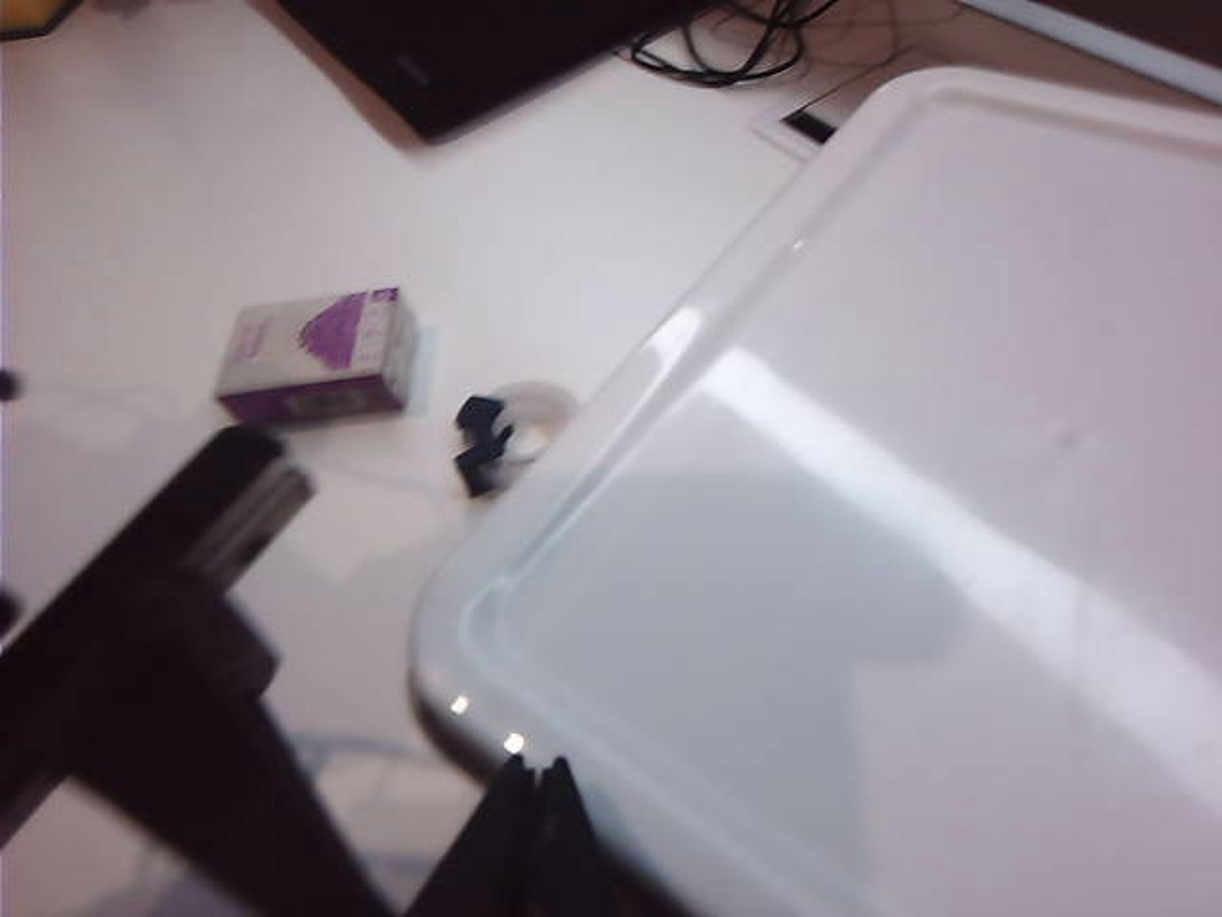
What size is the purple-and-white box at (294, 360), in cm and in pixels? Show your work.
Actual span ≈ 8.0 cm
Endpoints: (223, 370), (414, 346)
Apparent span = sqrt((414 - 223)^2 + (370 - 346)^2) = 193 px
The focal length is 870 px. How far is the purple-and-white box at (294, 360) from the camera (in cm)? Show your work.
Distance = focal length * actual span / apparent span = 870 * 8.0 / 193 = 36.1 cm
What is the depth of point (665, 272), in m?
0.401
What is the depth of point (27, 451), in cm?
40.7
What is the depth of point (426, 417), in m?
0.373
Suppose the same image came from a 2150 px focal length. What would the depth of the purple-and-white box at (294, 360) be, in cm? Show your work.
Distance = focal length * actual span / apparent span = 2150 * 8.0 / 193 = 89.1 cm
